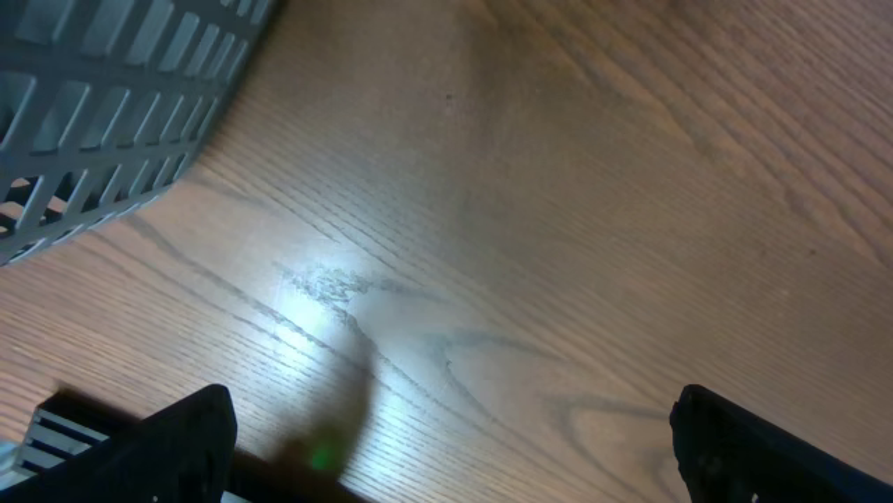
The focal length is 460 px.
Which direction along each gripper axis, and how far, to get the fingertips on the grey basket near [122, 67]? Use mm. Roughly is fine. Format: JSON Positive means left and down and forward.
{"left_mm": 116, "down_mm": -61, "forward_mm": 100}

